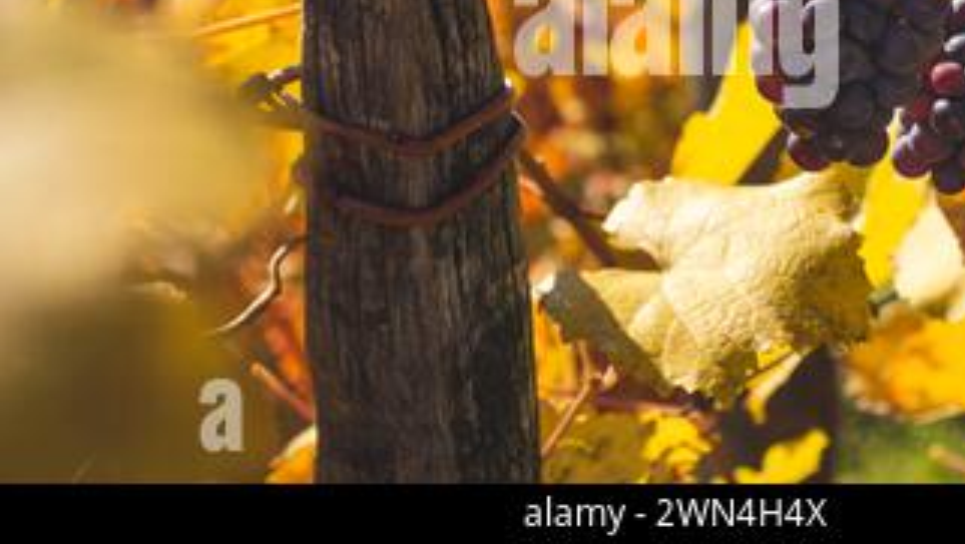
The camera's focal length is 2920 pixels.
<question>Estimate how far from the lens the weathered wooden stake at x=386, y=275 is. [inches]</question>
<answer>41.6 inches</answer>
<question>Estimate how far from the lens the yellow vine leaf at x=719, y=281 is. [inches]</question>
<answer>46.6 inches</answer>
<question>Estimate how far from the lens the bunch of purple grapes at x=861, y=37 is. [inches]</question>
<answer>44.3 inches</answer>
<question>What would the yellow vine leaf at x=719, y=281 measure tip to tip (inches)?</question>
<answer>5.0 inches</answer>
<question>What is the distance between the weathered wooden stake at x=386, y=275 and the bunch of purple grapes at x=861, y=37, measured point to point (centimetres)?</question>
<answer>20.8 centimetres</answer>
